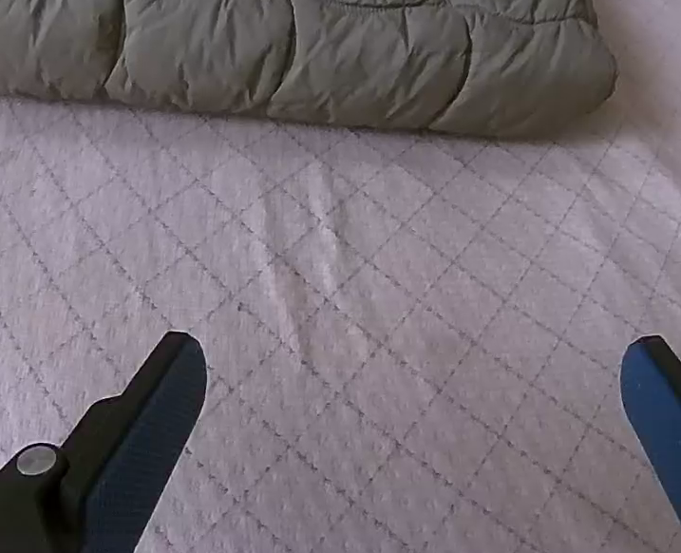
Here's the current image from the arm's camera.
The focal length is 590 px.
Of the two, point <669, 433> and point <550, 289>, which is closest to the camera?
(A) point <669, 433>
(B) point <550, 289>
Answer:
A
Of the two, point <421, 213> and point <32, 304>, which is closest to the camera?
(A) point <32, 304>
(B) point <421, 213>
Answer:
A
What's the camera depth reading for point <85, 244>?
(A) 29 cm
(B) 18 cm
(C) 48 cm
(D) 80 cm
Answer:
A
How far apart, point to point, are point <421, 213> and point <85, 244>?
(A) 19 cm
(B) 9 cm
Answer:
A
